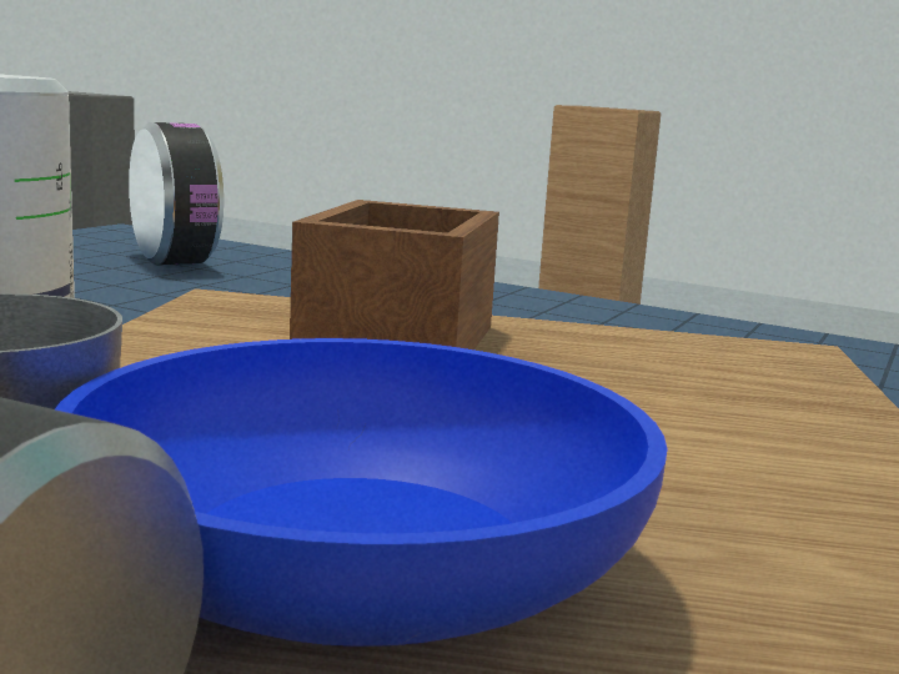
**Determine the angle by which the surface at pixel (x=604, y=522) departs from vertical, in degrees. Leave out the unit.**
2

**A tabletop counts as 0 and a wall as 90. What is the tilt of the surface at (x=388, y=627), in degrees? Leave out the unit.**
55

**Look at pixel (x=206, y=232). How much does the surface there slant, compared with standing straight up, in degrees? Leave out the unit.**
25

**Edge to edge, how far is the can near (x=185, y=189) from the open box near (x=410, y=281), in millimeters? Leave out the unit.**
120

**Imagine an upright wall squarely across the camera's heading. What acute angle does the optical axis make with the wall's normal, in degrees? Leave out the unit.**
14

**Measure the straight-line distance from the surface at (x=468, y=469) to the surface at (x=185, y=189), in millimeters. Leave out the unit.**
345

